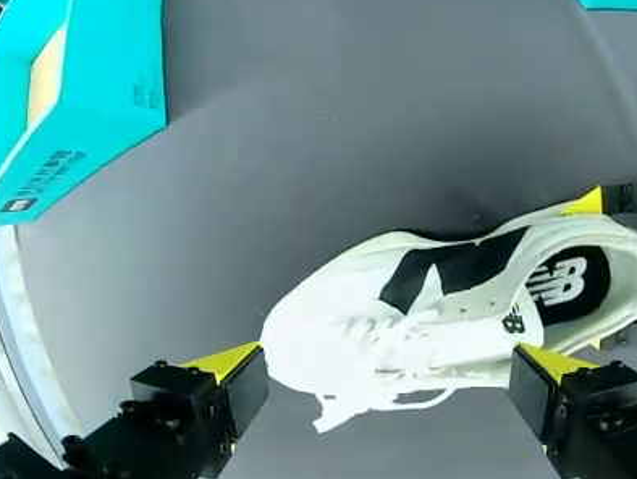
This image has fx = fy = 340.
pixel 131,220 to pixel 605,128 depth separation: 0.144 m
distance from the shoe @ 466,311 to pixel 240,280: 0.206 m
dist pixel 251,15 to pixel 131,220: 0.244 m
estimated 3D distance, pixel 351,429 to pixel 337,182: 0.235 m
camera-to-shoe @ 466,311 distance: 0.162 m
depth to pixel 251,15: 0.271 m
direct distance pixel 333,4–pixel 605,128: 0.259 m
